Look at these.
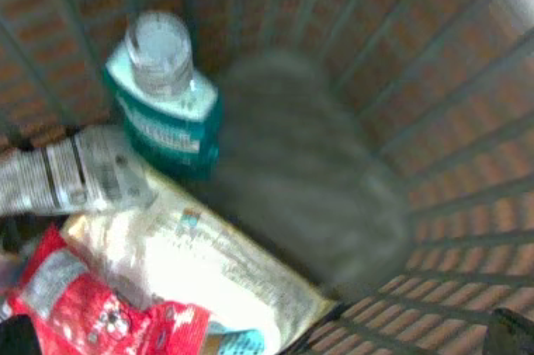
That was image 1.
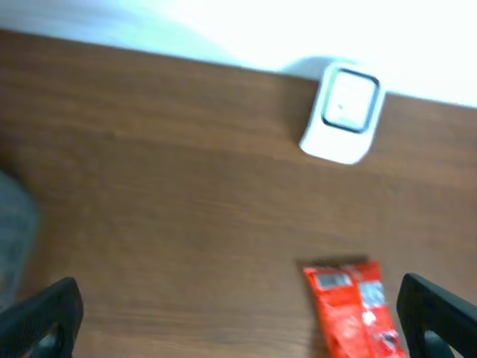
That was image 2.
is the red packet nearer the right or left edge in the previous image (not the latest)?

left

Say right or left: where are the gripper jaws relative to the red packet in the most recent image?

left

